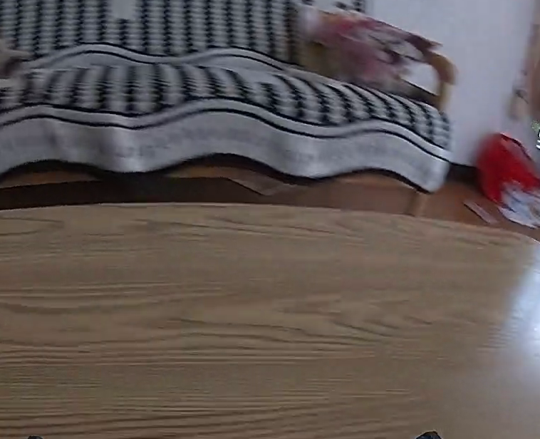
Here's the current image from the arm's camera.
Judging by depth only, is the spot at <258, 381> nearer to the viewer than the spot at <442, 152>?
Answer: yes
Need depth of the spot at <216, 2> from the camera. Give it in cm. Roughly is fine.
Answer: ~138 cm
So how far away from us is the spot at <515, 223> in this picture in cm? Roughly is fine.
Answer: ~202 cm
